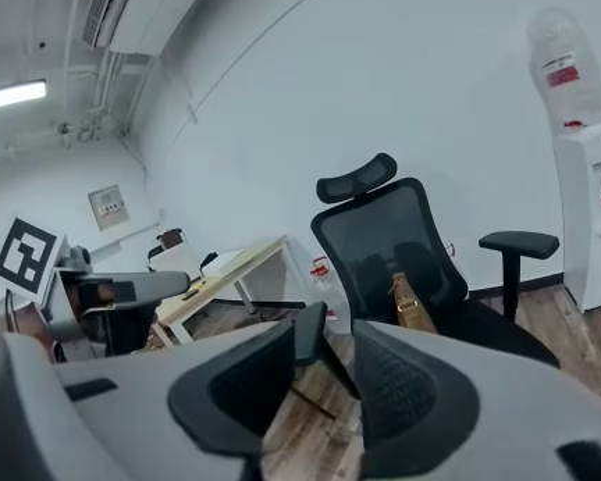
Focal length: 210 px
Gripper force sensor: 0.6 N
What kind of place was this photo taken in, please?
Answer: An office-like indoor room
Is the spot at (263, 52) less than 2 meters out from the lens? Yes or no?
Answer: yes
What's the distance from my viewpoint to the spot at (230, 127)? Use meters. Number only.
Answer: 1.5
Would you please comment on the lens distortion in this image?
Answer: Strong wide-angle distortion
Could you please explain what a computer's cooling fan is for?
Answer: It moves air over the hot parts to stop them from overheating.
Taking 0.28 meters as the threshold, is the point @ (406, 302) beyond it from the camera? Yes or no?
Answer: yes
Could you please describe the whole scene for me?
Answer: A gripper's fingers reach into view in a white-walled room, with a black mesh office chair in front of them and a brown object on its seat. A light wooden table stands further back to the left, and a large clear water bottle sits on a white unit at the right. A black-and-white square marker is visible at the left edge.
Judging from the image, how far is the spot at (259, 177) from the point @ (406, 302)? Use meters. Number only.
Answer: 1.4
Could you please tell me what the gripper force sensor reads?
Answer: The gripper force sensor reads 0.6 N.
